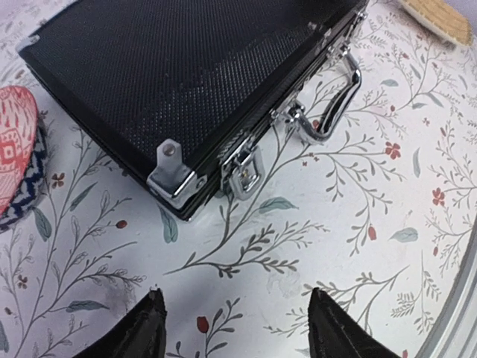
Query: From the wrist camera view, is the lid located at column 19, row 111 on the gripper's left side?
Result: yes
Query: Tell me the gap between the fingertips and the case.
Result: 0.108 meters
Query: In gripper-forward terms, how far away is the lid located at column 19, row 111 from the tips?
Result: 0.077 meters
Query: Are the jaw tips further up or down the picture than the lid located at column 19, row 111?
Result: down
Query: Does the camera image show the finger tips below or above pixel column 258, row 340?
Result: above
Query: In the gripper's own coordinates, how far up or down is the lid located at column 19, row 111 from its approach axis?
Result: 0.072 meters up
